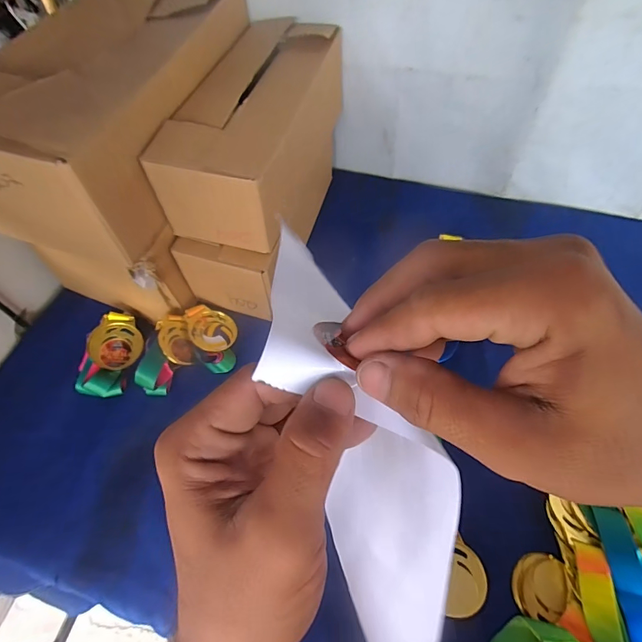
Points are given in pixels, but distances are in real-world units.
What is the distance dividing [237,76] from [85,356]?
397mm

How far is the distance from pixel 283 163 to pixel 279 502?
0.364 m

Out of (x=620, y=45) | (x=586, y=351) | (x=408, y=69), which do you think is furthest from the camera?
(x=408, y=69)

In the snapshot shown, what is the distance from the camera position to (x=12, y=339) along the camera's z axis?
546 mm

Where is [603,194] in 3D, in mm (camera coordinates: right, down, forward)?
(434, -194, 606)

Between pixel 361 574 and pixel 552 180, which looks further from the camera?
pixel 552 180

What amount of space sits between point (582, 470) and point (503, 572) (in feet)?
1.157

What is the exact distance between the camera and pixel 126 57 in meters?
0.435

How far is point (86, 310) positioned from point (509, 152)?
2.162 ft

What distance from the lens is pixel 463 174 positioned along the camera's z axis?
648 millimetres

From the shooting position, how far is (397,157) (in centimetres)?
66.4

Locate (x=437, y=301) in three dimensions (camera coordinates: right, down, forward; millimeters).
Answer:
(39, -6, 132)

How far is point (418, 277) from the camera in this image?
152 mm

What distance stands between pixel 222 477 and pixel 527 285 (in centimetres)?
12.1

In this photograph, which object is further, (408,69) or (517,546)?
(408,69)

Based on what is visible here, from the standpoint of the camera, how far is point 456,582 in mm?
386

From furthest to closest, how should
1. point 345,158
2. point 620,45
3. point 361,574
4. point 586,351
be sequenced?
point 345,158 → point 620,45 → point 361,574 → point 586,351

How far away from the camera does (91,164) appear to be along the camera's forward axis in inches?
13.81

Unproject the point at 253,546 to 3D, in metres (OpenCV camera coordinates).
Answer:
(-0.022, 0.072, 0.127)

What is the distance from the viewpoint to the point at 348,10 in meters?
0.510

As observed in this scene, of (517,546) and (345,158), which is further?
(345,158)

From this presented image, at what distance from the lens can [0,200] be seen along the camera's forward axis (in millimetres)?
403
